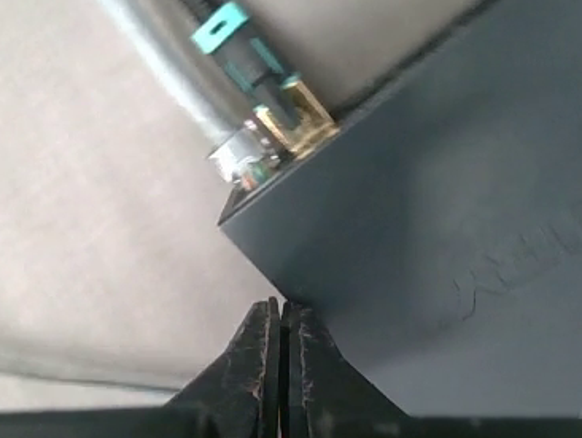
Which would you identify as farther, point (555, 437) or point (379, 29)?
point (379, 29)

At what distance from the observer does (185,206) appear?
0.168 m

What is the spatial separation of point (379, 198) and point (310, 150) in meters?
0.019

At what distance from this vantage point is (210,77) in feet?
0.502

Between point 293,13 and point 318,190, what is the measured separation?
1.67 inches

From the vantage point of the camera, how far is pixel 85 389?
0.193m

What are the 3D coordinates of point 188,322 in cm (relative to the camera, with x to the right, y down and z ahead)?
(-3.0, 3.0, 18.2)

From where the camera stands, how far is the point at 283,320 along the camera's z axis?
0.427 feet

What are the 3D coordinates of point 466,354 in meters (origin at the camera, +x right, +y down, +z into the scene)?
(0.043, 0.033, 0.152)

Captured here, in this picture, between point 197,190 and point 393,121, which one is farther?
point 197,190

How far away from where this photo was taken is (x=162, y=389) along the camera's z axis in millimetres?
192

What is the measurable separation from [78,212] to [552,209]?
12.0cm

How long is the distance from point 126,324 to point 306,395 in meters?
0.109

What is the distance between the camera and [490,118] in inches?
5.12

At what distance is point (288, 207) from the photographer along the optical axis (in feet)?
0.469

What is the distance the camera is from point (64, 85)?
0.157 m

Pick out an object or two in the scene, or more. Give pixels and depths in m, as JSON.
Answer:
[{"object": "gold-and-teal plug", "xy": [264, 105], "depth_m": 0.141}, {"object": "flat dark-grey switch box", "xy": [536, 214], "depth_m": 0.137}]

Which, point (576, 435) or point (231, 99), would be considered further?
point (231, 99)
